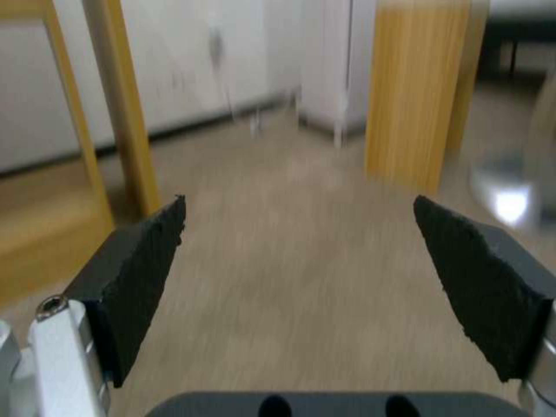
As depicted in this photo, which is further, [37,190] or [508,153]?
[508,153]

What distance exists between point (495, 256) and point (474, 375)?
0.432m

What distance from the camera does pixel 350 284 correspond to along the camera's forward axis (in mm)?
563

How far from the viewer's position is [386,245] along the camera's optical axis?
650mm

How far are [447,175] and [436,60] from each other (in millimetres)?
303

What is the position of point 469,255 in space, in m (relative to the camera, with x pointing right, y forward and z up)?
(0.064, 0.093, -0.012)

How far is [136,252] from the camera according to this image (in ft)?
0.279

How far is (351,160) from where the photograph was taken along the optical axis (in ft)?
3.361

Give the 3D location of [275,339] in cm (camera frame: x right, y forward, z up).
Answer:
(-0.5, 47.9, -16.8)

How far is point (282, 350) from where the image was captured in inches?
18.21

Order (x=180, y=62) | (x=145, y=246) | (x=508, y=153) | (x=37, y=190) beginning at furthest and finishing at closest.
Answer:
(x=180, y=62) → (x=508, y=153) → (x=37, y=190) → (x=145, y=246)

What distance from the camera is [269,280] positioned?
58.9 cm

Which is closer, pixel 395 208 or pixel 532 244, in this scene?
pixel 532 244

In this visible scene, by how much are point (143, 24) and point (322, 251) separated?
1.016m

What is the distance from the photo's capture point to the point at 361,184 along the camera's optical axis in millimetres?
887

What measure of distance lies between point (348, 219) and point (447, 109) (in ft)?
1.123

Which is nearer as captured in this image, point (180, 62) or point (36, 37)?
point (36, 37)

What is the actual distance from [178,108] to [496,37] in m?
1.816

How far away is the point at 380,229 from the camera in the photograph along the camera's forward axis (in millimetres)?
699

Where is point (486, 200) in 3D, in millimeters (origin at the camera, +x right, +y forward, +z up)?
(566, 754, 16)

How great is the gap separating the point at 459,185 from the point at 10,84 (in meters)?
1.460

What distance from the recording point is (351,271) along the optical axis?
0.591 meters

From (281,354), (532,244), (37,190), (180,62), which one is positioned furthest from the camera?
(180,62)
